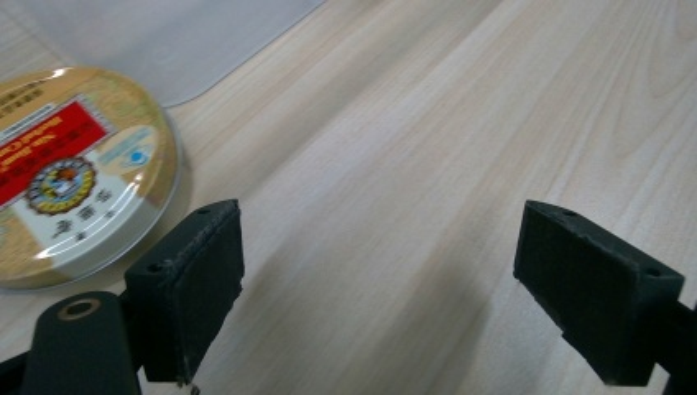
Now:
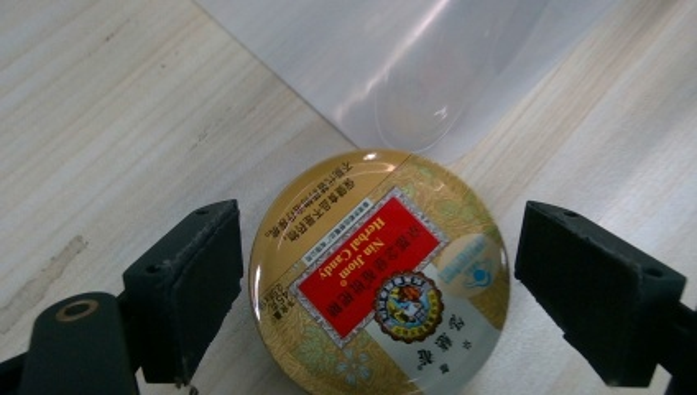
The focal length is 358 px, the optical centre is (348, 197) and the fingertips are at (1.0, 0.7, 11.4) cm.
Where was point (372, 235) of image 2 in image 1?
[45, 130]
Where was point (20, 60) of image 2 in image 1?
out of view
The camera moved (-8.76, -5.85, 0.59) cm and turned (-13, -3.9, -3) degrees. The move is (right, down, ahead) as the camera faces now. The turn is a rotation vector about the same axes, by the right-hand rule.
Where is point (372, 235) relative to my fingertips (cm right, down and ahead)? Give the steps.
Match in image 1: (45, 130)
Lens distortion: small
Corrected for the turn = (45, 130) rotated by (13, 3.9, 3) degrees = (70, 31)
Shift in x = 70 - 372 = -302 px
Pixels from centre = 70 - 348 = -278 px
Depth = (focal length × move right - pixels from centre × move ahead) / shift = (358 × (-8.76) - (-278) × 0.59) / (-302) = (-3136.08 - (-164.02)) / (-302) = -2972.06 / (-302) = 9.8 cm
Right of the camera = (x - centre x) × depth / focal length = (372 - 348) × 9.8 / 358 = 0.7 cm
Down from the camera = (y - centre y) × depth / focal length = (235 - 197) × 9.8 / 358 = 1.0 cm
Offset = (right, down, depth) - fingertips = (0.7, 1.0, 9.8) - (1.0, 0.7, 11.4) = (-0.3, 0.3, -1.6) cm
Between the fingers? yes
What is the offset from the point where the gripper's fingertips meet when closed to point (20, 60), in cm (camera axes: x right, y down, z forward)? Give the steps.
Match in image 1: out of view, so can't triangulate
Estimated depth ≈ 13.7 cm
Right of the camera ≈ -12.7 cm
Down from the camera ≈ -5.3 cm
Offset = (right, down, depth) - fingertips = (-12.7, -5.3, 13.7) - (1.0, 0.7, 11.4) = (-13.7, -6.0, 2.3) cm
Between the fingers? no
